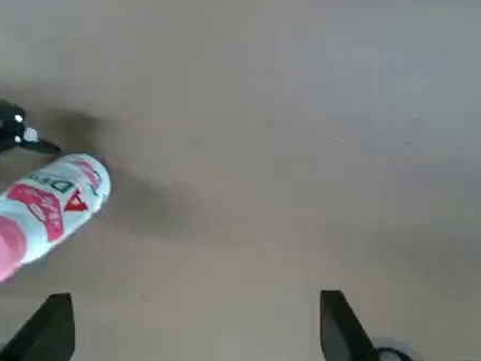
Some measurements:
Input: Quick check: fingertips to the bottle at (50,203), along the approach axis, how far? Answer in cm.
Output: The bottle at (50,203): 16.8 cm.
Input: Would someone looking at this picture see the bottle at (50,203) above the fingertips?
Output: Yes.
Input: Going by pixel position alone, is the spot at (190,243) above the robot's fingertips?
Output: Yes.
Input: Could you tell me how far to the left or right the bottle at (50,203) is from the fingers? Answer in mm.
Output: Should be 126 mm left.
